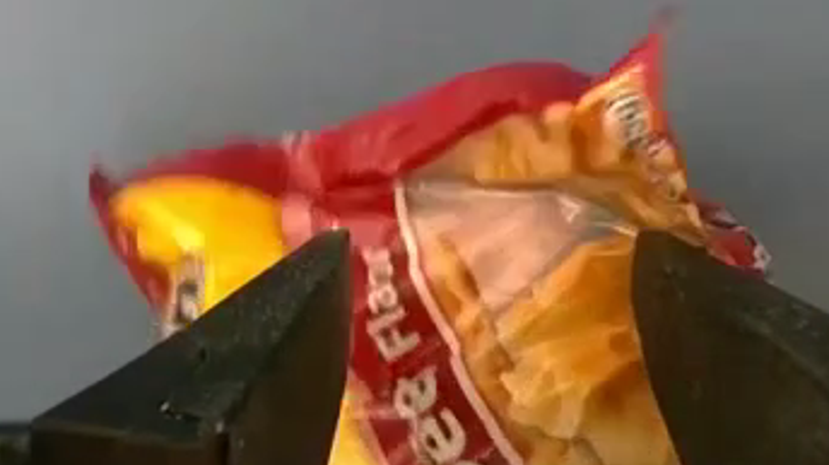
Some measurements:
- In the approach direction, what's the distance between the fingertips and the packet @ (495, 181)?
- 1.1 centimetres.
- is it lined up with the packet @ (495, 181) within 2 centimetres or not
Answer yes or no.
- yes
